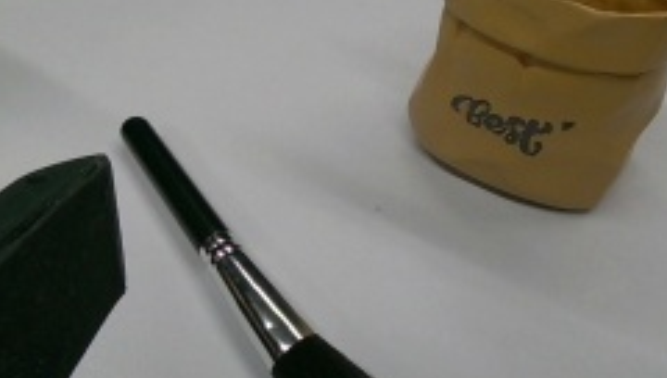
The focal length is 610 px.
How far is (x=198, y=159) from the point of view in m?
0.23

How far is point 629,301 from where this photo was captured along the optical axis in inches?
7.10

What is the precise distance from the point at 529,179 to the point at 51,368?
160 mm

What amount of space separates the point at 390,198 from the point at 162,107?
0.342 feet

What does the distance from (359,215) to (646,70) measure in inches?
3.88

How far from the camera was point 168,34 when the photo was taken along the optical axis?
29.1 cm

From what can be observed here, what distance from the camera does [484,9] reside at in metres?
0.17

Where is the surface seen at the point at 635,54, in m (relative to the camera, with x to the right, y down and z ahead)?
(0.082, -0.037, 0.159)

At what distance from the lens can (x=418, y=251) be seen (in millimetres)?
195

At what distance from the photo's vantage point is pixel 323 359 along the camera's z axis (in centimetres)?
15.1

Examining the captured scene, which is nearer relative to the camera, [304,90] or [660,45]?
[660,45]

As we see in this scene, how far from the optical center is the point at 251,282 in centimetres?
17.2

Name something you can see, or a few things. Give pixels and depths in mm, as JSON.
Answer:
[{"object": "black-handled makeup brush", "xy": [232, 265], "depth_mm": 176}, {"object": "tan bag-shaped pot", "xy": [548, 81], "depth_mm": 171}]

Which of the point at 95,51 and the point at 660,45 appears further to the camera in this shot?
the point at 95,51

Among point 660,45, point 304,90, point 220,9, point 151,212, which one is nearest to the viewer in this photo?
point 660,45

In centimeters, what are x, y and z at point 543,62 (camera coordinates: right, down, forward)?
(6.0, -3.6, 16.8)

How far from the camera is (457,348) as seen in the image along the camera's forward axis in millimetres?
169

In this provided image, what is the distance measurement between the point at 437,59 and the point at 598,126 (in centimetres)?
5.6
